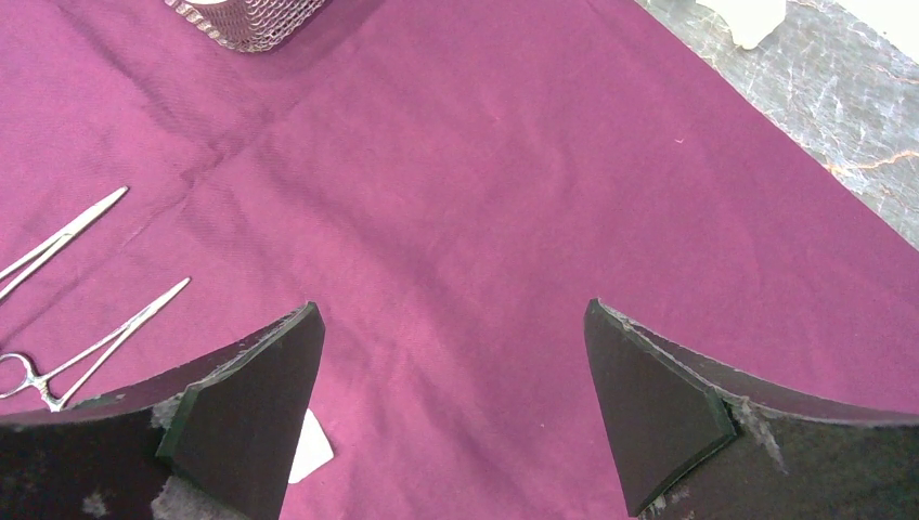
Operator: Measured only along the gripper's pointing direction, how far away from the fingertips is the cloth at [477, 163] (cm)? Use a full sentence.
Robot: In the gripper's forward direction, the gap from the tips to the cloth at [477, 163] measures 16.9cm.
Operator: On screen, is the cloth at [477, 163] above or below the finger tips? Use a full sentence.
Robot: The cloth at [477, 163] appears above the finger tips in the photo.
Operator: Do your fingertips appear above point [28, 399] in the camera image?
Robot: Yes.
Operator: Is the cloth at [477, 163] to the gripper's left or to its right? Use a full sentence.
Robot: From the hand's current position, the cloth at [477, 163] is to the right.
